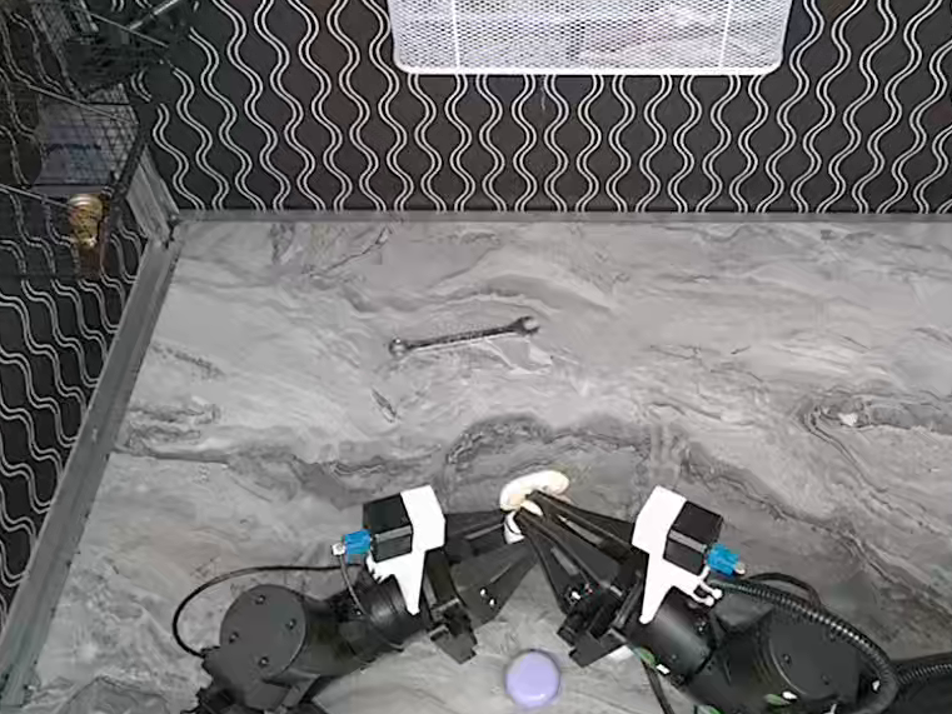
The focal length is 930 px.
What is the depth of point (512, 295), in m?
1.141
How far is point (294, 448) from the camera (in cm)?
101.1
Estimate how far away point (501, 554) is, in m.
0.650
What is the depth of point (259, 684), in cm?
57.3
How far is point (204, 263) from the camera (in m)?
1.180
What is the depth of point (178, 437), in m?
1.027
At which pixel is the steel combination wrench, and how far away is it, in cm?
(518, 321), 111.8 cm
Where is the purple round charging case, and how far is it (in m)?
(533, 680), 0.845 m
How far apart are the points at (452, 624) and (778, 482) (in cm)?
48.3
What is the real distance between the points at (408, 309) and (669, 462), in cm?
36.9
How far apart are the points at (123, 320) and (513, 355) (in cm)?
51.1
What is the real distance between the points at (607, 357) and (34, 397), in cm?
62.2
